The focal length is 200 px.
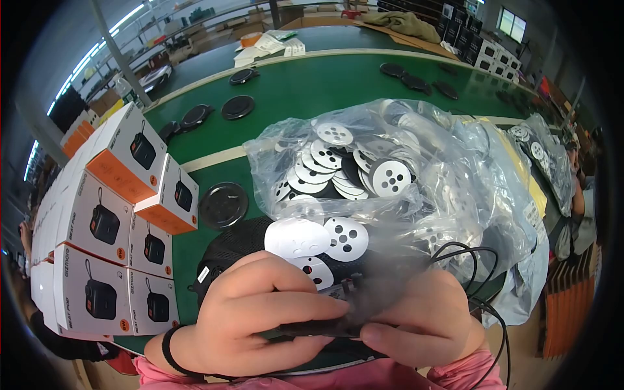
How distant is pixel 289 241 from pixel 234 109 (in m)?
0.391

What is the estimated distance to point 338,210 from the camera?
0.255m

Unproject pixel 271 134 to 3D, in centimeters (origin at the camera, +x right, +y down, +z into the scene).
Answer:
(-6.4, -12.4, 36.9)

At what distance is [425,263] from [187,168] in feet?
1.593

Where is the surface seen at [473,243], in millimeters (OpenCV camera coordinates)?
(281, 74, 237)

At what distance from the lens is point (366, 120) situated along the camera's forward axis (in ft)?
1.109

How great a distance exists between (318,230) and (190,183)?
0.259m

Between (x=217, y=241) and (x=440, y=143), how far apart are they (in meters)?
0.425

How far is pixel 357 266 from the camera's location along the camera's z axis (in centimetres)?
22.8

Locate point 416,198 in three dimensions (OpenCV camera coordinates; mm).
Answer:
(136, 0, 216)

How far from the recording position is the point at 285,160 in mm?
291

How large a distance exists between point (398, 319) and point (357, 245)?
14.1 cm

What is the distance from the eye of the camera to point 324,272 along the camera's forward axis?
214 mm

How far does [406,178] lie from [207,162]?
1.275ft

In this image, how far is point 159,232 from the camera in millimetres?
285

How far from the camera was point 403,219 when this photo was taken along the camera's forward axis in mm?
219

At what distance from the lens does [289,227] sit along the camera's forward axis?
250mm

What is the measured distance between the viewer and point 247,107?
46.2cm
